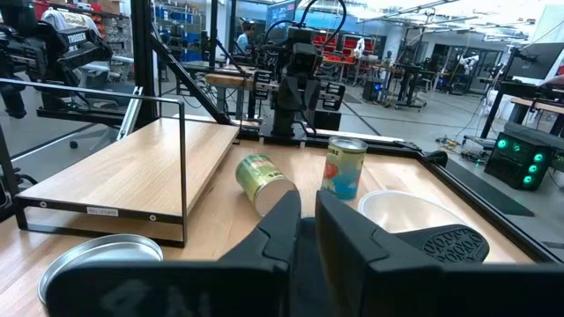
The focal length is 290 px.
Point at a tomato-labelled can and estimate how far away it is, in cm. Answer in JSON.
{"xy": [347, 149], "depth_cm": 47.1}
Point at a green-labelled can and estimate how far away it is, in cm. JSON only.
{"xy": [265, 184], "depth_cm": 39.9}
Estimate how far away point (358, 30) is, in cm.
527.1
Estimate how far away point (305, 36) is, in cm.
58.7
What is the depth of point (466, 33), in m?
4.908
